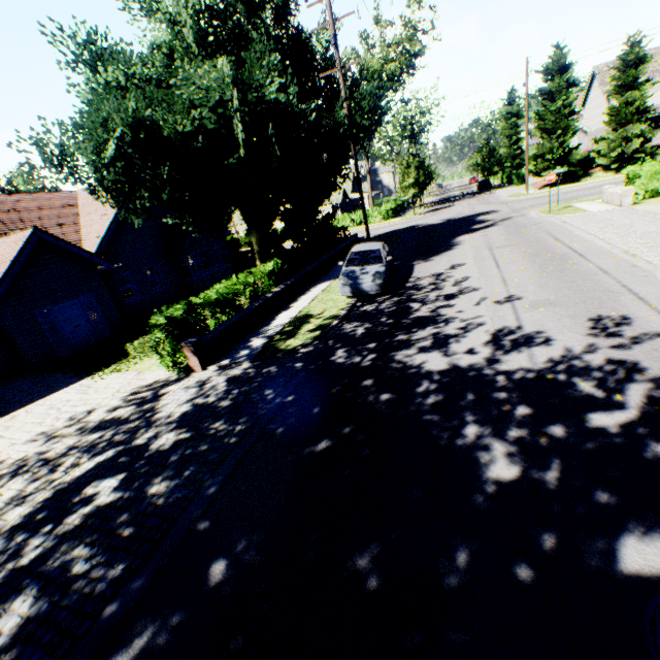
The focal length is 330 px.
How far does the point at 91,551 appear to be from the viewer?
179 inches

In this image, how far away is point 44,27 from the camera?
12492 millimetres

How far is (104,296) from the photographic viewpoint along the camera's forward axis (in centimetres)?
1614

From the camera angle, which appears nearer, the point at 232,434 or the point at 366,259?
the point at 232,434

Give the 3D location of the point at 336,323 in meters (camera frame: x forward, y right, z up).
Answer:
(10.76, 0.22, 0.22)

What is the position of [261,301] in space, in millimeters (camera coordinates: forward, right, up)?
(12820, -2664, 1102)

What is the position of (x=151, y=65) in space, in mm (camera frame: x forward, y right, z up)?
(15070, -8171, 12080)

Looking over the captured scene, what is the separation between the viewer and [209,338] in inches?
396

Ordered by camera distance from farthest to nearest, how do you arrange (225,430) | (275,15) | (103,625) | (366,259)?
(275,15) > (366,259) > (225,430) > (103,625)

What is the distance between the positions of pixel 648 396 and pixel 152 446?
28.4ft

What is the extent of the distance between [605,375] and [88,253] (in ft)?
61.6

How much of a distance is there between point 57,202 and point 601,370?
85.6 ft

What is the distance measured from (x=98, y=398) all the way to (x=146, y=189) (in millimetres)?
8805

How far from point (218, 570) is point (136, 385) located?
7.48m

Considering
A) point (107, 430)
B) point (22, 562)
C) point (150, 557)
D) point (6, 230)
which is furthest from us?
point (6, 230)

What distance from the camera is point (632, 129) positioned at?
29.9 meters

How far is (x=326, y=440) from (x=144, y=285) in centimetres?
1823

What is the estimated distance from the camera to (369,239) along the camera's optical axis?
17.4 meters

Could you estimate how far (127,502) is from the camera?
17.2 feet

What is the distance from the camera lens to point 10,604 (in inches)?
160

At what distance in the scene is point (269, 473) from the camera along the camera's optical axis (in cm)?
524

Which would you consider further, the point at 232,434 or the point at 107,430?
the point at 107,430

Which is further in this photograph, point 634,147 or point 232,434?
point 634,147
